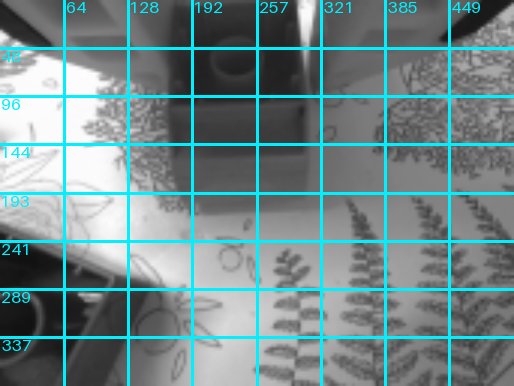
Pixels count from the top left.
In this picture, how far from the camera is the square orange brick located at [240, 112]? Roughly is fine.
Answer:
About 7 cm
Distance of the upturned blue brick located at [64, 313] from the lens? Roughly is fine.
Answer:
About 6 cm
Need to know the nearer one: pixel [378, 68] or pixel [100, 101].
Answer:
Pixel [378, 68]
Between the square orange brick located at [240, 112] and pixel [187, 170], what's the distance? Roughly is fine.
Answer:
About 2 cm
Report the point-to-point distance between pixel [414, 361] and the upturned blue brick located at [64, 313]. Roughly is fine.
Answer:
About 8 cm
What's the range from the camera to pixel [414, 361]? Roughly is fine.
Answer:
About 7 cm
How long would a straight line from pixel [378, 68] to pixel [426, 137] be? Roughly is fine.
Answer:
About 3 cm
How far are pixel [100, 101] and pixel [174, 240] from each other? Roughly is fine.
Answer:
About 5 cm
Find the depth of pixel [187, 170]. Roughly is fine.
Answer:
About 7 cm
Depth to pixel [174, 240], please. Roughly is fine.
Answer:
About 8 cm
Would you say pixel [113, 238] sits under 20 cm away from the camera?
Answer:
Yes
